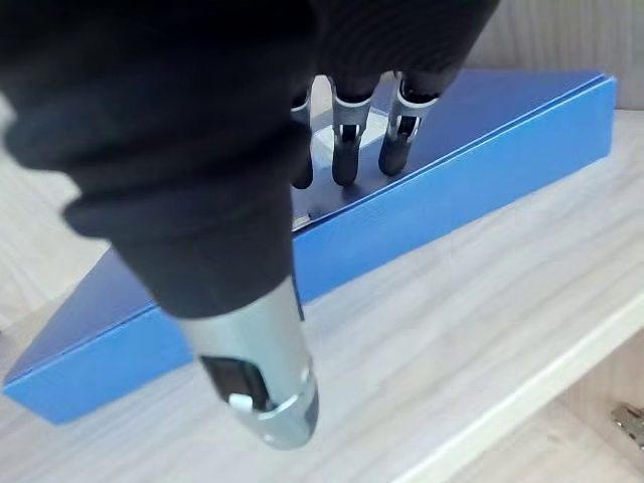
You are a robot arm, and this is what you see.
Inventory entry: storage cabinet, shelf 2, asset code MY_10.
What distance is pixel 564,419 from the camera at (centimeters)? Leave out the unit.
39.9
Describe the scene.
A black robotic hand with silver and black fingertips reaches over a pale wood-grain shelf. A flat blue box-like object lies on the shelf, with a whitish patch on its top. A small metal fitting is partly visible at the right edge.
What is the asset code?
MY_10
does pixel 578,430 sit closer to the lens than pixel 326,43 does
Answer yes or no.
No.
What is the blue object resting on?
The blue object is resting on a pale wood-grain shelf.
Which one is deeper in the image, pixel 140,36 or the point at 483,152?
point at 483,152
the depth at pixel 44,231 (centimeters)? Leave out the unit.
34.6
